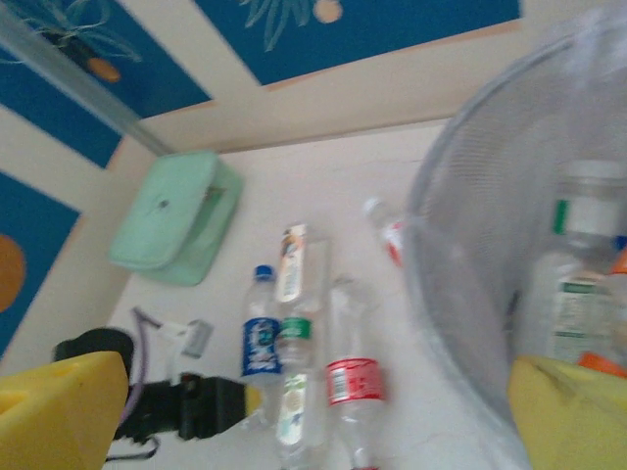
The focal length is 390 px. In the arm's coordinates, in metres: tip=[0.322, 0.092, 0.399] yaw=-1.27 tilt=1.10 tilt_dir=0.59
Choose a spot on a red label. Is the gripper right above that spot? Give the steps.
Red label: pixel (354, 379)
Spot straight below the gripper: (501, 451)
Gap right in the image: about -0.130 m
Gap up in the image: about 0.071 m
Image right, in the arm's axes = (cos(yaw), sin(yaw)) = (cos(-1.27), sin(-1.27)) = (0.296, -0.955)
Image up, in the arm's axes = (-sin(yaw), cos(yaw)) = (0.955, 0.296)
Move = gap right * image right + gap up * image up = -0.130 * (0.296, -0.955) + 0.071 * (0.955, 0.296) = (0.029, 0.145) m
Target = tip + move = (0.322, 0.092) + (0.029, 0.145) = (0.351, 0.237) m
Distance to move = sqrt(0.029^2 + 0.145^2) = 0.148 m
Lined up (within 0.02 m)? 0.148 >= 0.02, so no
